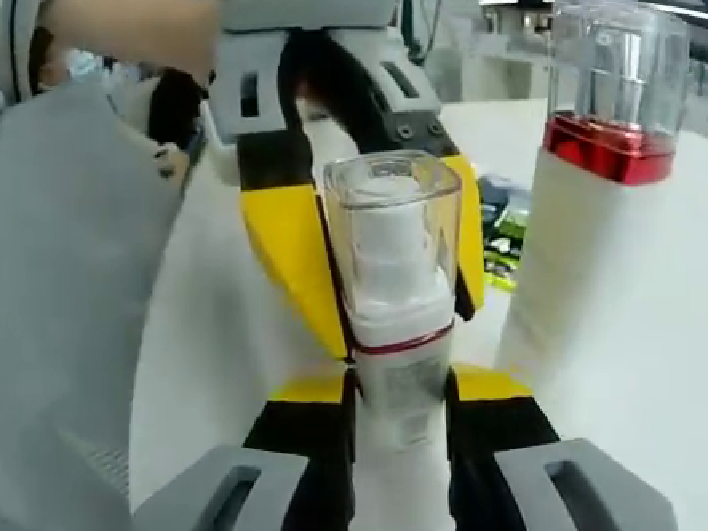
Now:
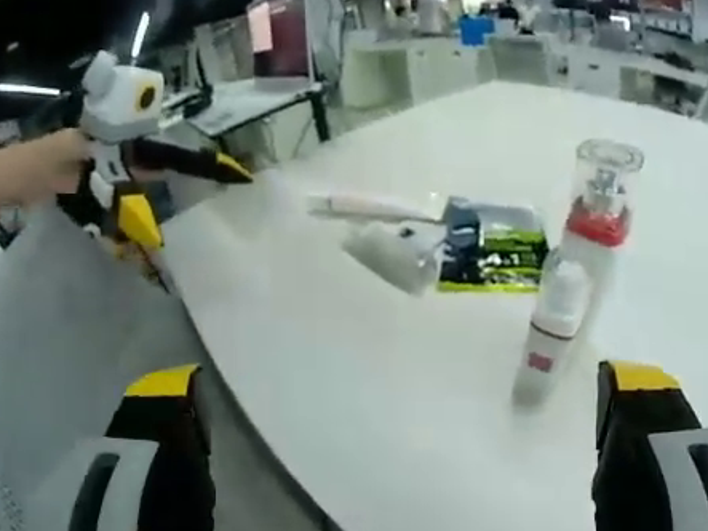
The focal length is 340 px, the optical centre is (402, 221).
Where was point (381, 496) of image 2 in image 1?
[183, 440]
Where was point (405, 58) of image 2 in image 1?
[530, 70]
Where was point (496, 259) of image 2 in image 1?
[503, 246]
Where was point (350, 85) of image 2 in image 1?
[473, 84]
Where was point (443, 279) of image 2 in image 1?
hidden
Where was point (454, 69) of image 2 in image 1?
hidden
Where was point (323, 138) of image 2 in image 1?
hidden
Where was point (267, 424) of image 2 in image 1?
[158, 318]
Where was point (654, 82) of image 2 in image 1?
out of view
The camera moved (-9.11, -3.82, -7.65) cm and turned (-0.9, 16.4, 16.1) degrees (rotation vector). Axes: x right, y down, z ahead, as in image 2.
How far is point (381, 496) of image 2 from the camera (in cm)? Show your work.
In image 1: (183, 440)
Lens distortion: too large to triangulate
Depth: about 16.5 cm
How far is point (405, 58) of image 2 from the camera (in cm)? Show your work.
In image 1: (530, 70)
Lens distortion: too large to triangulate
Depth: about 301.3 cm
